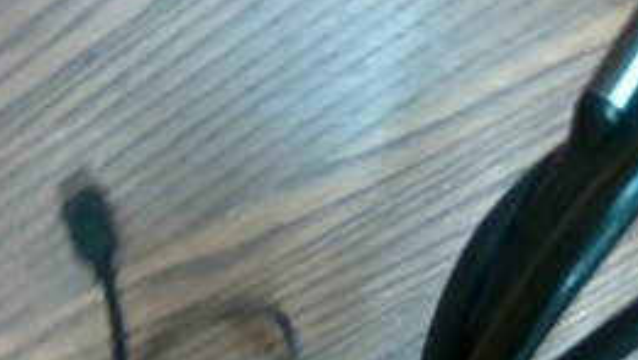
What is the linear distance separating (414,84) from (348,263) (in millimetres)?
70

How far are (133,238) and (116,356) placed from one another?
0.134 feet

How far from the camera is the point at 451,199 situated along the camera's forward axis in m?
0.293

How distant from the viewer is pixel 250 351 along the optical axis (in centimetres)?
29.3

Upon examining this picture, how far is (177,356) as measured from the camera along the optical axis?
0.293 metres

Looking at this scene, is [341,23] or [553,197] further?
[341,23]

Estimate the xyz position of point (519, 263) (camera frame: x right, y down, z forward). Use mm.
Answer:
(22, 9, 85)

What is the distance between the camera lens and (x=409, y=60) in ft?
0.958

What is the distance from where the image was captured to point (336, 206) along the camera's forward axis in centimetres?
29.2

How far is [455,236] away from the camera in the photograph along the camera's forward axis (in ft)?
0.959

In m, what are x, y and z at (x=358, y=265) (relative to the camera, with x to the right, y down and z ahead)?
(0.015, 0.031, 0.293)

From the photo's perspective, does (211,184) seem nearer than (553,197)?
No

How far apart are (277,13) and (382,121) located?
0.177 feet

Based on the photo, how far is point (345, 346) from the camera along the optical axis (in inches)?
11.55

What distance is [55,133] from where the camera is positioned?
0.957ft

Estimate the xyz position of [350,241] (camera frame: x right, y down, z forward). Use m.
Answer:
(0.013, 0.022, 0.293)

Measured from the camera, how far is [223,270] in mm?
292

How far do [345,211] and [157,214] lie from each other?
65 millimetres

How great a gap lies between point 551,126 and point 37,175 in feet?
0.601

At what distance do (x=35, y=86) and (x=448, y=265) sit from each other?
157mm
